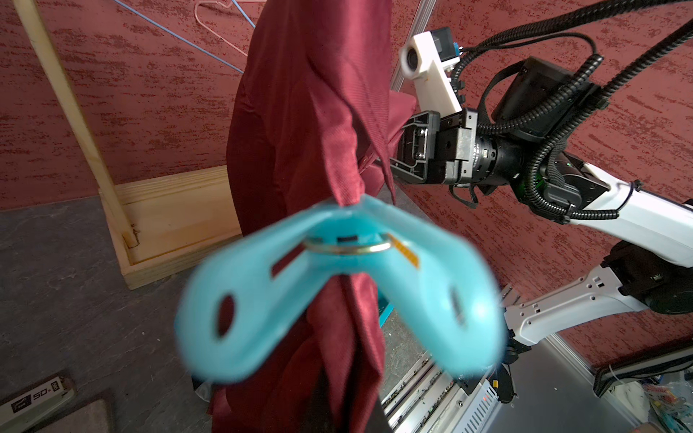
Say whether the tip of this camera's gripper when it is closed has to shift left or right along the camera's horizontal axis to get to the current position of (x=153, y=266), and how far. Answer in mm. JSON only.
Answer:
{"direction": "left", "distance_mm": 368}

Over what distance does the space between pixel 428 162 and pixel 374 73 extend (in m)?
0.179

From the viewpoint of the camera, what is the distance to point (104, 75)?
1.542 ft

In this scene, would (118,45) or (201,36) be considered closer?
(118,45)

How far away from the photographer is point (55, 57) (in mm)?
295

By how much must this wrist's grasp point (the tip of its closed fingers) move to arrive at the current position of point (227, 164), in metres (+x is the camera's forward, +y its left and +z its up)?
(0.098, 0.092, 0.088)

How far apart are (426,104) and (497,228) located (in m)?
0.672

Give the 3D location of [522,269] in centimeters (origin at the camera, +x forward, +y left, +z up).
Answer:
(76.3, -56.1, -16.0)

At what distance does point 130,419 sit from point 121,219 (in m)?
0.320

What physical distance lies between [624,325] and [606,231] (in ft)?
1.878

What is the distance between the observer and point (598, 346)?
2.173 feet

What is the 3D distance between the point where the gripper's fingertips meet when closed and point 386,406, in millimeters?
497

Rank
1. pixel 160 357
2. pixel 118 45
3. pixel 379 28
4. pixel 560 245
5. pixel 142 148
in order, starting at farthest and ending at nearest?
pixel 560 245 → pixel 142 148 → pixel 118 45 → pixel 160 357 → pixel 379 28

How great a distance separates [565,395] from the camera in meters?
0.601

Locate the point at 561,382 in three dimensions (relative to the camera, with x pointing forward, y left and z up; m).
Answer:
(0.621, -0.557, -0.402)

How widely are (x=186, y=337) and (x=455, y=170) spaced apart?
0.233m

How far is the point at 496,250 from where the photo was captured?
0.809 m

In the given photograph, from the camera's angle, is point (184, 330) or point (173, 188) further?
point (173, 188)

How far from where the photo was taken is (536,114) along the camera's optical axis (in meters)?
0.228

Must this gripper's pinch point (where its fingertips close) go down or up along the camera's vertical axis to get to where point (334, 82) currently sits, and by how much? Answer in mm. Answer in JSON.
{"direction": "up", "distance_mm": 91}

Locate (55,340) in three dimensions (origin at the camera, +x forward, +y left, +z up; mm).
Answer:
(395, 471, -193)

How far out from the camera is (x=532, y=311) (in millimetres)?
449

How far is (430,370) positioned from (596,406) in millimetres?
455

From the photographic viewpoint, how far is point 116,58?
46.4 cm

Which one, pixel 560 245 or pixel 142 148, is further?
pixel 560 245

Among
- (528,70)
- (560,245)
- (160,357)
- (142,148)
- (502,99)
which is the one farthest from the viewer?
(560,245)

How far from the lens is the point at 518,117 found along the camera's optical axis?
240 mm
